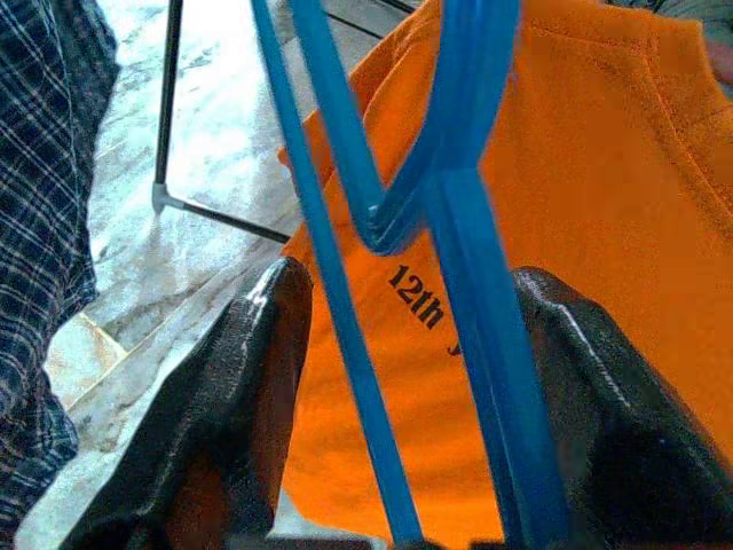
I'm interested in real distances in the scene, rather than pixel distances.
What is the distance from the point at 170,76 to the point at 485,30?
71.2cm

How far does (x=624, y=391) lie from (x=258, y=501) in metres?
0.053

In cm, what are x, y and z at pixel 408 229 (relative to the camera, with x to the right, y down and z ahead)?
(0.8, -0.8, 9.2)

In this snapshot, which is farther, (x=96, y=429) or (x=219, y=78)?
(x=219, y=78)

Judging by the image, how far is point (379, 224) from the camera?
0.350ft

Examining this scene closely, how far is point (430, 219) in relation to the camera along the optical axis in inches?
3.00

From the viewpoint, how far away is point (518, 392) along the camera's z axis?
0.222ft

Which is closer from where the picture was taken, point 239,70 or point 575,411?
point 575,411

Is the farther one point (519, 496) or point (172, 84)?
point (172, 84)

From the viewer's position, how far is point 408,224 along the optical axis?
9.0cm

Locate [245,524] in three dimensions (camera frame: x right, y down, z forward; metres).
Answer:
(-0.017, 0.036, 0.066)

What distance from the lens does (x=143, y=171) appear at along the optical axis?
0.850 meters

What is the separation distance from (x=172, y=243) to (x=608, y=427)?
0.847 m

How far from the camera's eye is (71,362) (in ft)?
2.328

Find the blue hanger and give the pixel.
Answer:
(458, 173)

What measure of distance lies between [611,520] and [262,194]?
2.925ft

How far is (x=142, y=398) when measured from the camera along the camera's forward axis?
71.9 centimetres

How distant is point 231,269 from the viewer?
83.1 cm
